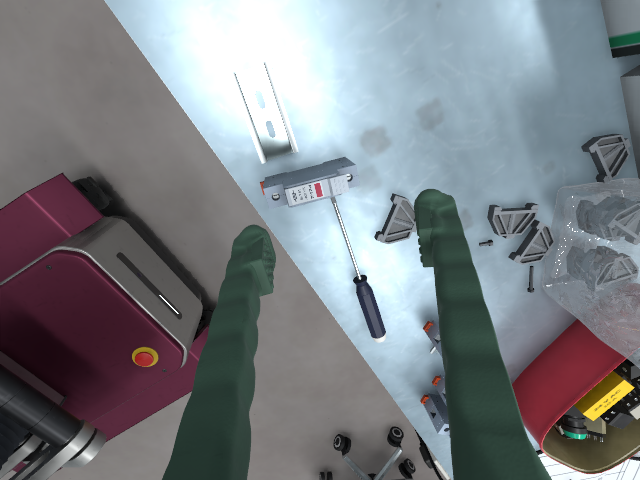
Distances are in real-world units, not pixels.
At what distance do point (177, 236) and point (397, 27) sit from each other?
720mm

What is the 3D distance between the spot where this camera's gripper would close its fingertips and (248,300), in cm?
7.0

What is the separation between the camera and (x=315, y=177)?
0.847ft

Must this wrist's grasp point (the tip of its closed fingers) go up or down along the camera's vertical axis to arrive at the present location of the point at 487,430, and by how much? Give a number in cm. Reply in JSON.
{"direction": "down", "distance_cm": 3.8}

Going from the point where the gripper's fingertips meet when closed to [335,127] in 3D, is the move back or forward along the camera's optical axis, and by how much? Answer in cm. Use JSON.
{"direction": "forward", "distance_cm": 12.5}

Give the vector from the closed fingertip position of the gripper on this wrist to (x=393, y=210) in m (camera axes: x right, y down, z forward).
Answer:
(0.062, -0.024, 0.154)

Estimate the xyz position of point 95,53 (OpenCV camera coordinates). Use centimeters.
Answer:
(-45.5, -37.8, 66.6)

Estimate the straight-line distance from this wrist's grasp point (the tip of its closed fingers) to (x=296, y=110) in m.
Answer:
0.16

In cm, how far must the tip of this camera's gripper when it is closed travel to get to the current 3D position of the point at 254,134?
15.6

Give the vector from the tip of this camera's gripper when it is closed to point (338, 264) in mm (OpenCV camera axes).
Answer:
(8, 31, 178)

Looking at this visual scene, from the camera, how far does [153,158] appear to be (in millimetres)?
754

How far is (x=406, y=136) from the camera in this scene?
30.9 cm

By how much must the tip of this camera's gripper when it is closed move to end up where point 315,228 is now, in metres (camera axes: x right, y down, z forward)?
(-0.016, -0.006, 0.159)

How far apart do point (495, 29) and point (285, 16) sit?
0.593ft

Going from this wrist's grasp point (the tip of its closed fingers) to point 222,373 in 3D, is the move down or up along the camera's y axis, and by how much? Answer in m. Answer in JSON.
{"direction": "down", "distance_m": 0.040}

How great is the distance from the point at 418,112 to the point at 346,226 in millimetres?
126

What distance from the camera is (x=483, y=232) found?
359mm

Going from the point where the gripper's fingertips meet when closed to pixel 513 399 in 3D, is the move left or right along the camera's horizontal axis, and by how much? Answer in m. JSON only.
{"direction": "right", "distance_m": 0.024}

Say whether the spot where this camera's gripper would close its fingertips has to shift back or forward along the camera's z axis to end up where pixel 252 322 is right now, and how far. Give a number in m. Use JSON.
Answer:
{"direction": "back", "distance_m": 0.060}

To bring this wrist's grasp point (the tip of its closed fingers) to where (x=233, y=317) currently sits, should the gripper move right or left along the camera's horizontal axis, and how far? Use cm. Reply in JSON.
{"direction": "left", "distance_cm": 3.9}
